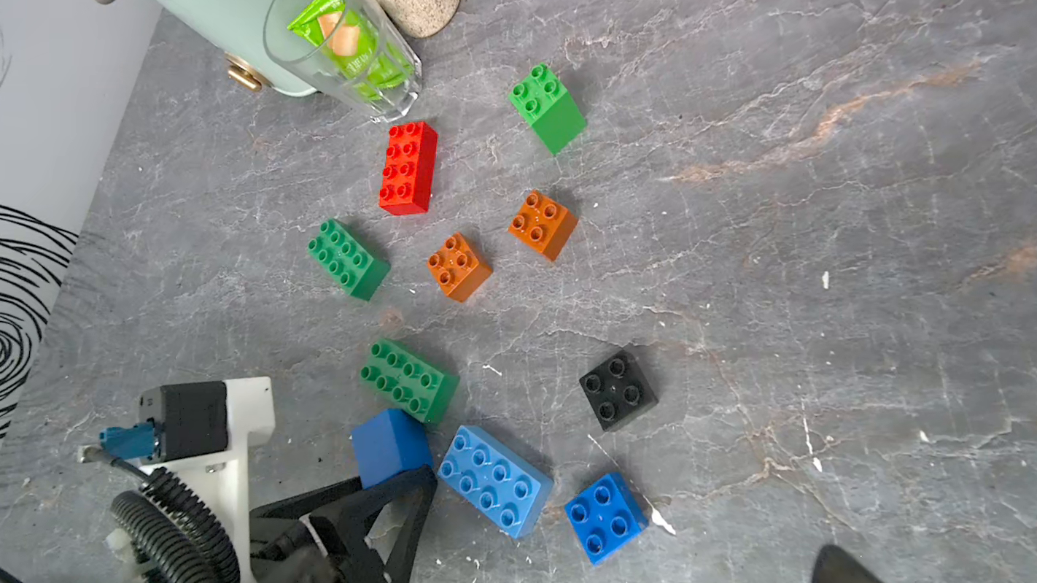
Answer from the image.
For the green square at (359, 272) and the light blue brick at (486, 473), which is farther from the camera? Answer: The green square.
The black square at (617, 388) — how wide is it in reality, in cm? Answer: About 3.3 cm.
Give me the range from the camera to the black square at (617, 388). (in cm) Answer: About 27.2 cm.
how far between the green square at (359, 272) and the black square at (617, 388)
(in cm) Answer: About 21.4 cm.
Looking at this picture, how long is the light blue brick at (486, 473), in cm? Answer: About 6.7 cm.
